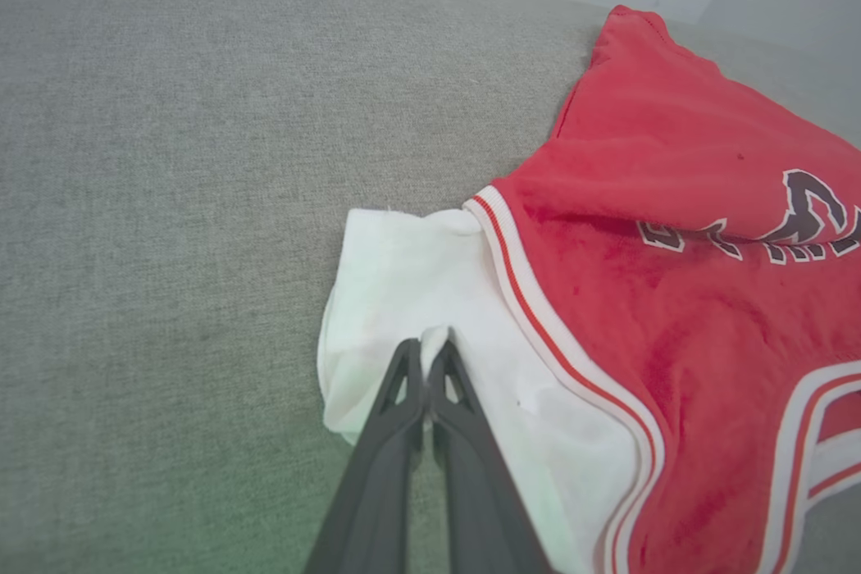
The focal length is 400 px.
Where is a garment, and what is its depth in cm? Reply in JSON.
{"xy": [417, 285], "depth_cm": 14.2}
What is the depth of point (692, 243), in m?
0.188
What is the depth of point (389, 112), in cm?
19.0
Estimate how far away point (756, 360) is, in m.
0.165
